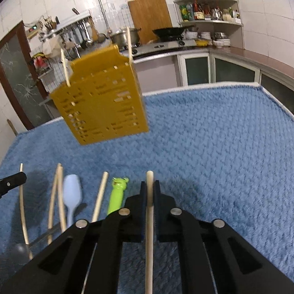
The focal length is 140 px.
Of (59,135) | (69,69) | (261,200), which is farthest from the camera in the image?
(69,69)

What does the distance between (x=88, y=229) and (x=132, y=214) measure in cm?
2.7

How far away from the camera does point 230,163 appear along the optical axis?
175 millimetres

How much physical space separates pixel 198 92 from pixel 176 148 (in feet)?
0.601

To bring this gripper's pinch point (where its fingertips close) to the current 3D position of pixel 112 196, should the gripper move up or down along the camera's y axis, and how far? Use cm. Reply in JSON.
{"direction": "down", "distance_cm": 2.7}

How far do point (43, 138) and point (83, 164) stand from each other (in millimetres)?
261

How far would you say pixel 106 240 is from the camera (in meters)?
0.053

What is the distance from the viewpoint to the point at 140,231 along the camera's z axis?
0.064 meters

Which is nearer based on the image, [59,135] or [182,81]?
[59,135]

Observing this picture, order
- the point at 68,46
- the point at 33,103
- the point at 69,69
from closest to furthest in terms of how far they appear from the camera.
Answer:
the point at 68,46
the point at 69,69
the point at 33,103

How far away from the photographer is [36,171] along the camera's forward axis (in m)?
0.256

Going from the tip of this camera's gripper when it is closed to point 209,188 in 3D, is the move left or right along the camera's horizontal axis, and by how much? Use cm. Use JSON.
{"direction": "right", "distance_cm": 7.6}

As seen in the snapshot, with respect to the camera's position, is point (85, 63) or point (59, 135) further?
point (59, 135)

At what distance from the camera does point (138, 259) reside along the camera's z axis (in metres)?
0.115

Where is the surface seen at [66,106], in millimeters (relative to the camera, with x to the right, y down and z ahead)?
(-145, -73, 213)

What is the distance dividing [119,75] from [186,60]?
1.070 meters

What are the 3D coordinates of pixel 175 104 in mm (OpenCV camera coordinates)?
(67, -99, 311)

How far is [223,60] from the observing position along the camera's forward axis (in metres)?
0.837

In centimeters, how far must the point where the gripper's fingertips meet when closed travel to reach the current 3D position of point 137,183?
6.2

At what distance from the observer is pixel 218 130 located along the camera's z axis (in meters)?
0.225

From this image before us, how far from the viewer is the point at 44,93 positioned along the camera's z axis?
129.6 centimetres

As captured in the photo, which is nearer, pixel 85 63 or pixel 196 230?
pixel 196 230

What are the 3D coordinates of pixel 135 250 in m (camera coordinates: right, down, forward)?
(-0.013, 0.115, 0.124)

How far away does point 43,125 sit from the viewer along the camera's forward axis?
44.2 cm

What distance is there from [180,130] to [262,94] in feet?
1.016

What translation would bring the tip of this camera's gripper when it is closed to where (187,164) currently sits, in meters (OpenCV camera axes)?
(0.054, -0.012, 0.062)

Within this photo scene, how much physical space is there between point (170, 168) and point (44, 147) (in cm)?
35.1
